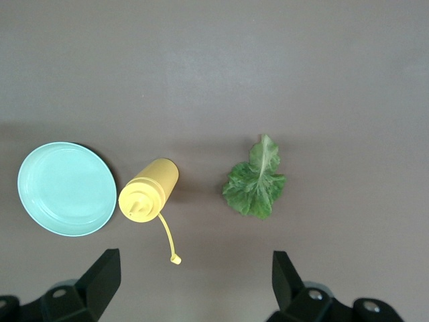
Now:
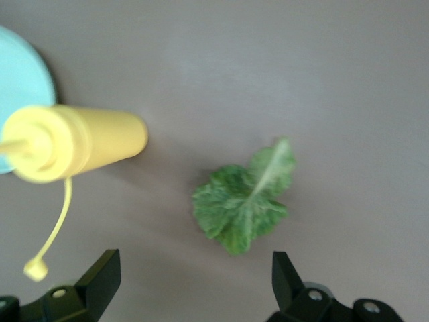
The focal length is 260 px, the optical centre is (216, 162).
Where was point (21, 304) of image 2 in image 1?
[139, 312]
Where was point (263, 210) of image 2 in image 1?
[271, 183]
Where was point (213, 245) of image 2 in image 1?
[248, 218]
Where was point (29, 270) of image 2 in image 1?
[173, 261]
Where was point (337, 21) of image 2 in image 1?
[267, 48]
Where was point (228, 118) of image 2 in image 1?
[224, 135]
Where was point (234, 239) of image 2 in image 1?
[260, 208]
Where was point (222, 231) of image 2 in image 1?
[251, 207]
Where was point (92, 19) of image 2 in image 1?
[110, 110]
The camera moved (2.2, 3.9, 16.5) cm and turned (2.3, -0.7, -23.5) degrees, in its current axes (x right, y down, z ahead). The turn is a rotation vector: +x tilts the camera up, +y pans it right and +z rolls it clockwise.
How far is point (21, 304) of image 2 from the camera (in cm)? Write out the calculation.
In image 1: (139, 312)
Lens distortion: small
Corrected for the turn = (139, 312) rotated by (-2.3, 0.7, 23.5) degrees = (84, 281)
Disparity in x = 84 - 21 = 63 px
Pixels from centre = 84 - 216 = -132 px
Depth = (focal length * move right - pixels from centre * move ahead) / disparity = (260 * 2.2 - (-132) * 16.5) / 63 = (572 - (-2178)) / 63 = 2750 / 63 = 43.7 cm
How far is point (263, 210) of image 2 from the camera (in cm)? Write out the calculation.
In image 1: (271, 183)
Lens distortion: small
Corrected for the turn = (271, 183) rotated by (-2.3, 0.7, 23.5) degrees = (259, 214)
Disparity in x = 259 - 263 = -4 px, too small to triangulate
Estimated depth ≈ 35.4 cm
